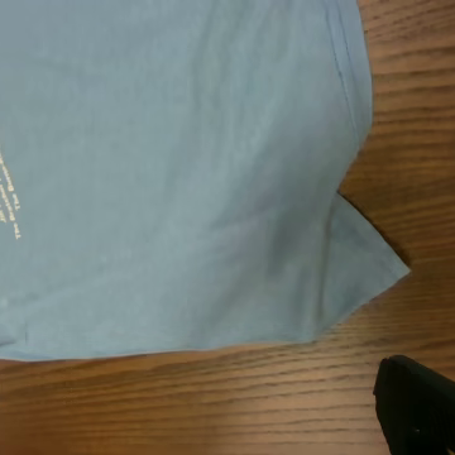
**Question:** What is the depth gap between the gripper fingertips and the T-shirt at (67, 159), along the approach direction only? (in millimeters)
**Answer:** Around 200 millimeters to go.

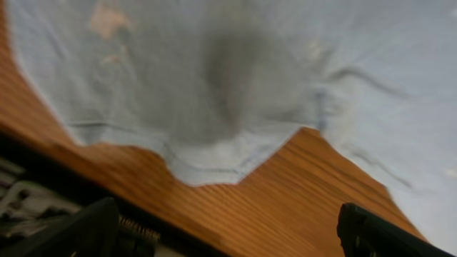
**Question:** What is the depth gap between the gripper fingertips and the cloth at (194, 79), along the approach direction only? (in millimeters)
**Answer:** Around 81 millimeters to go.

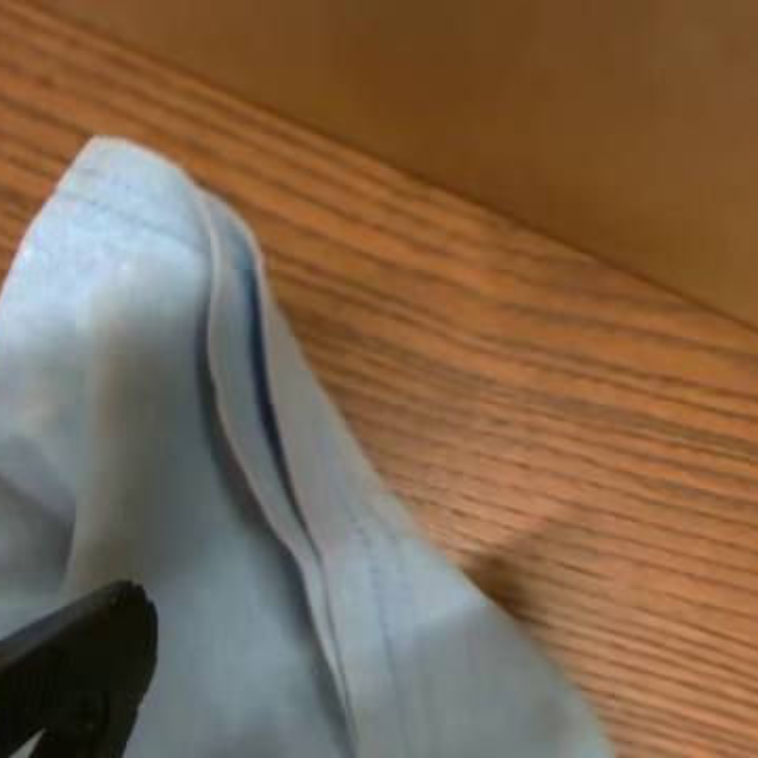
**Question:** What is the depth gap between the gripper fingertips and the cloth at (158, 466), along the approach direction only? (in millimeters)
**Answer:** Around 48 millimeters to go.

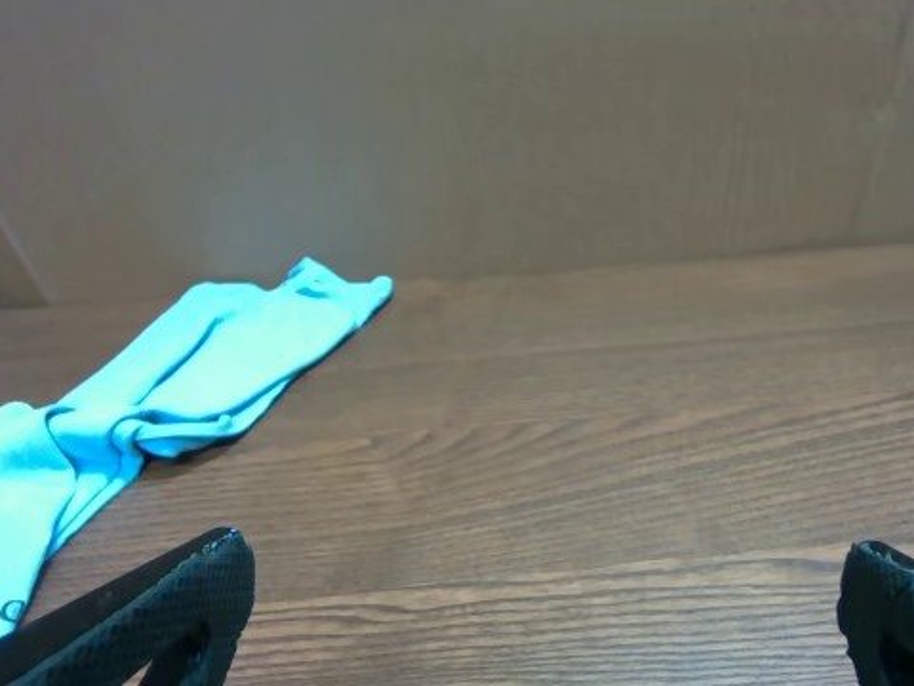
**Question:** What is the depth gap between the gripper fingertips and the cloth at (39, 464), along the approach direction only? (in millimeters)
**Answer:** Around 217 millimeters to go.

